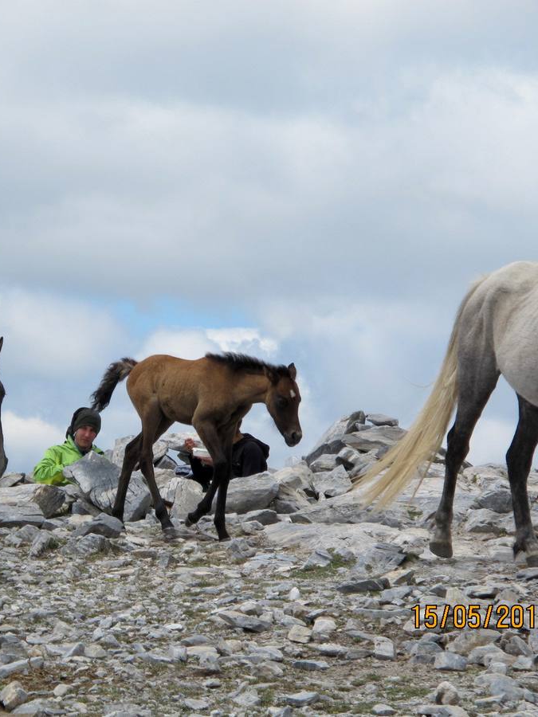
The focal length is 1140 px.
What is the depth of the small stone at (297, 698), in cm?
632.4
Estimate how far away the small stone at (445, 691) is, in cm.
642.2
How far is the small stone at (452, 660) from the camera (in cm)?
715.2
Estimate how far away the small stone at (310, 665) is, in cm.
707.8
